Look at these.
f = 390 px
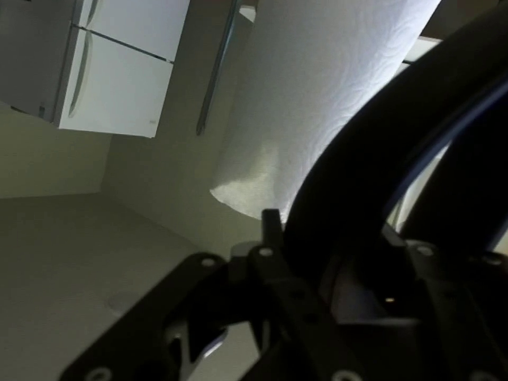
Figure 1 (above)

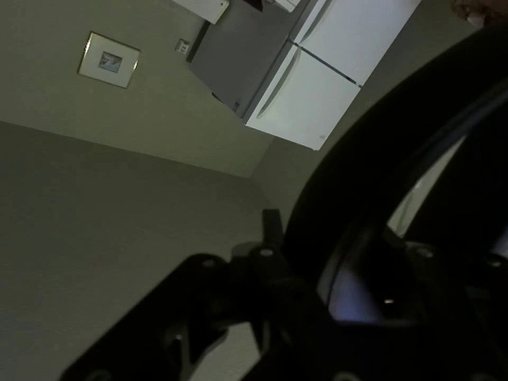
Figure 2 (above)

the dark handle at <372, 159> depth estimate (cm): 12
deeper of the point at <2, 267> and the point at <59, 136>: point at <59, 136>
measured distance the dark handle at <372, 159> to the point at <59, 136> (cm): 257
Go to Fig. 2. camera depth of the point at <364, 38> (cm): 214
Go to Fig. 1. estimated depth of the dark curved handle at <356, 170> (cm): 12
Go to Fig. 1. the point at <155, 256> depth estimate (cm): 241
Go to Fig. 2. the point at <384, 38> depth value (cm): 224
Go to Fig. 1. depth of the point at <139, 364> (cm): 8
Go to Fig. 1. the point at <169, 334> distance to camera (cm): 9
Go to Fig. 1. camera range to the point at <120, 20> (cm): 190
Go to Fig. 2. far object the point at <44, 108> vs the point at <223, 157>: point at <223, 157>
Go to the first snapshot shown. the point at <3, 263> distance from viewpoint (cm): 187
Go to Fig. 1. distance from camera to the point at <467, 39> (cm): 11
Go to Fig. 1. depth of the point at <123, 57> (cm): 199
